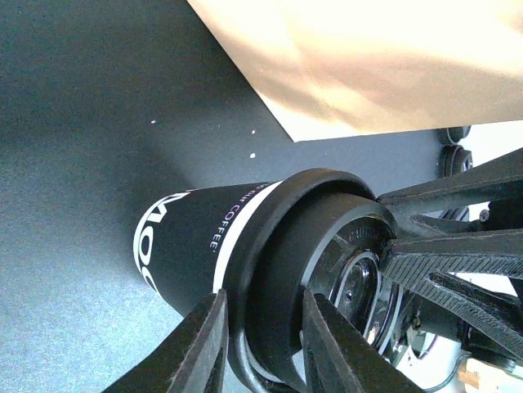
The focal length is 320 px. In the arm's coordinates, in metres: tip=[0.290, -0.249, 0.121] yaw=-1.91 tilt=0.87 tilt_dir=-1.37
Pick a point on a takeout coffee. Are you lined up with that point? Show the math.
Takeout coffee: at (196, 246)
Going straight down, the gripper lands at: (264, 310)
Offset right in the image ≈ -0.003 m
Offset up in the image ≈ 0.015 m
Image right, in the arm's axes = (cos(yaw), sin(yaw)) = (cos(-1.91), sin(-1.91)) = (-0.333, -0.943)
Image up, in the arm's axes = (-sin(yaw), cos(yaw)) = (0.943, -0.333)
Move = offset right × image right + offset up × image up = -0.003 × (-0.333, -0.943) + 0.015 × (0.943, -0.333) = (0.015, -0.002) m
Goal = tip + move = (0.290, -0.249) + (0.015, -0.002) = (0.305, -0.251) m
Length of the move = √(0.015² + (-0.002)²) = 0.015 m
Lined up (within 0.02 m)? 0.015 < 0.02, so yes
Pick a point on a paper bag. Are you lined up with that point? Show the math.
Paper bag: at (368, 56)
Going straight down, the gripper lands at: (264, 310)
Offset right in the image ≈ 0.093 m
Offset up in the image ≈ 0.104 m
Image right, in the arm's axes = (cos(yaw), sin(yaw)) = (cos(-1.91), sin(-1.91)) = (-0.333, -0.943)
Image up, in the arm's axes = (-sin(yaw), cos(yaw)) = (0.943, -0.333)
Move = offset right × image right + offset up × image up = 0.093 × (-0.333, -0.943) + 0.104 × (0.943, -0.333) = (0.067, -0.122) m
Goal = tip + move = (0.290, -0.249) + (0.067, -0.122) = (0.357, -0.371) m
Length of the move = √(0.067² + (-0.122)²) = 0.139 m
Lined up (within 0.02 m)? 0.139 ≥ 0.02, so no
